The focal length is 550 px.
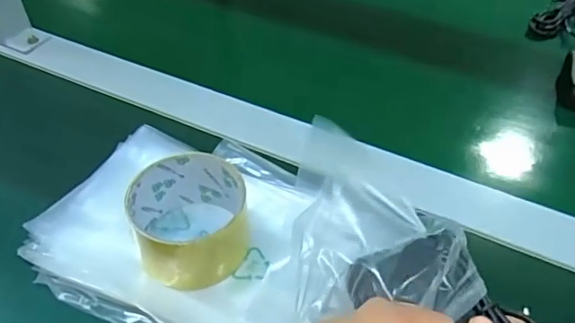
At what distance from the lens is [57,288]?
1.278 ft

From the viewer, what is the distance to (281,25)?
34.61 inches

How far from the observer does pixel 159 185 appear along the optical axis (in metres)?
0.410

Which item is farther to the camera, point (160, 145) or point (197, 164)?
point (160, 145)

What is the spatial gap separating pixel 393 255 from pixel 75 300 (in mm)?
250

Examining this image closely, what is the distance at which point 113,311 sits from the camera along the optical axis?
1.255 ft

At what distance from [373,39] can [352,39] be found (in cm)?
3.2

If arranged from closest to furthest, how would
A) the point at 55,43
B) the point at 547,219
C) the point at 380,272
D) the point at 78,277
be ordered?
the point at 380,272, the point at 78,277, the point at 547,219, the point at 55,43

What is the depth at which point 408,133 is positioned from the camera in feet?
2.917

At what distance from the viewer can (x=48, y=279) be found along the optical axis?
0.394 m

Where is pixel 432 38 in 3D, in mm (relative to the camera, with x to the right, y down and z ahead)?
(217, -185, 822)

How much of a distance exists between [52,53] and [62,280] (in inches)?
12.12

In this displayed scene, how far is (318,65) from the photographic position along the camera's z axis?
0.890 m

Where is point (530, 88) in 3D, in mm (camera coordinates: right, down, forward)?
(353, -106, 795)

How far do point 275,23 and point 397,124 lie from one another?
256 mm

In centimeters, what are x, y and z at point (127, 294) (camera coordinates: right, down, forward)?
(-11.6, 9.6, 39.5)

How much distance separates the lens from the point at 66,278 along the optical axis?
0.395 m

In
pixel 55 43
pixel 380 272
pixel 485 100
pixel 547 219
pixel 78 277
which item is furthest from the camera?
pixel 485 100

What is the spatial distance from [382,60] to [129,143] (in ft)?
1.632

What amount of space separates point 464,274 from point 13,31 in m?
0.555

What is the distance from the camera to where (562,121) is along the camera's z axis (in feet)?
1.878

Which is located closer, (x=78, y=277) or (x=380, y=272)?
(x=380, y=272)

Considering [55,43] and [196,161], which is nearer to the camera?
[196,161]
